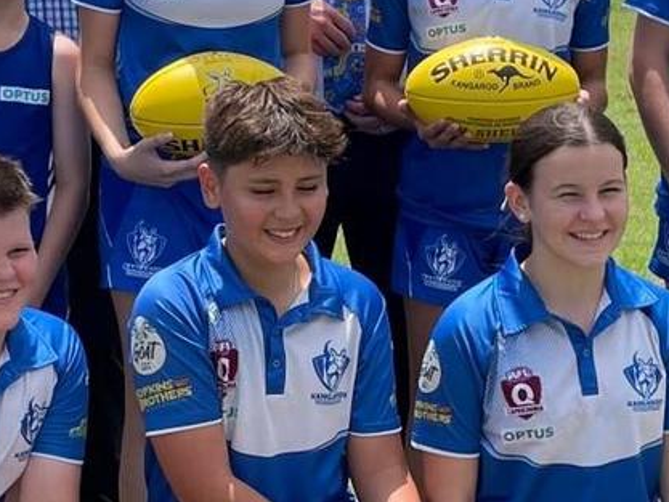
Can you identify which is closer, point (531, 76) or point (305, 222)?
point (305, 222)

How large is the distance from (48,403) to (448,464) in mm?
923

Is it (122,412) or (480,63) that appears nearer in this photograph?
(480,63)

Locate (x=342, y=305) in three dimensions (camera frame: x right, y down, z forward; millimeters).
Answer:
(16, 126, 3698)

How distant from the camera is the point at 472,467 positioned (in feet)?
12.0

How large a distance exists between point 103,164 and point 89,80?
283 millimetres

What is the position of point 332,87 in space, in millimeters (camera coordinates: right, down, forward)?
(-6, -508, 4884)

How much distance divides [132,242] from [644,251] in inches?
232

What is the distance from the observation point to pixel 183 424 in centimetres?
354

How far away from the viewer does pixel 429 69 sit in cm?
429

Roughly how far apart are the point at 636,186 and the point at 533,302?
26.3ft

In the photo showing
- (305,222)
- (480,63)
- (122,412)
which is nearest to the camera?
(305,222)

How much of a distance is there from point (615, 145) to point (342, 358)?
2.56 ft

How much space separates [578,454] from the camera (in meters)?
3.66

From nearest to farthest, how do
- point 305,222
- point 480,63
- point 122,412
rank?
point 305,222
point 480,63
point 122,412

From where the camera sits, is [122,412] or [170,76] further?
[122,412]

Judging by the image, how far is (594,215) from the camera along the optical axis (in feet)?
11.7

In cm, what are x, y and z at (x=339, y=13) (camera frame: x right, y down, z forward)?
(1, -73, 482)

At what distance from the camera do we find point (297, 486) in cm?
367

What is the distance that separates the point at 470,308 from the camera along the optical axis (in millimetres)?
3692

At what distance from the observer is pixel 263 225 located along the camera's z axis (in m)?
3.54

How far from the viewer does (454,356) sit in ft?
12.0

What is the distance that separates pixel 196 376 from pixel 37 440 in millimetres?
401
